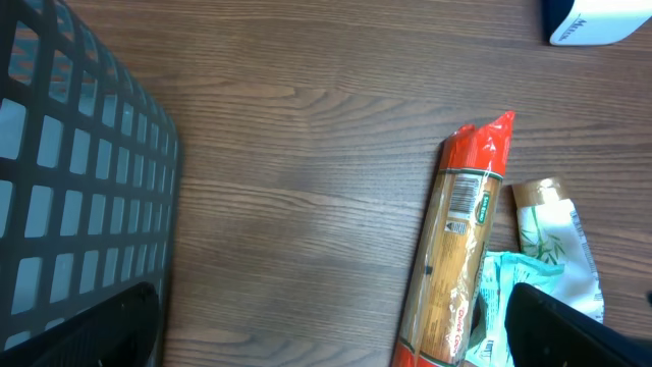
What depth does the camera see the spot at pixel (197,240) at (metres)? Close to 0.368m.
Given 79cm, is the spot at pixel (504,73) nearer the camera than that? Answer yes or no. yes
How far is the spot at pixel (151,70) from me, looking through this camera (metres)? The depth is 0.395m.
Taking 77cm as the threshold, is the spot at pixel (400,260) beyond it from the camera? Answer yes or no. no
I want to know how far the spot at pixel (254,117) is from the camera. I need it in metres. It's 0.386m away.
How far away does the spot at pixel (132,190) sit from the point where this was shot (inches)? The depth is 10.0in.
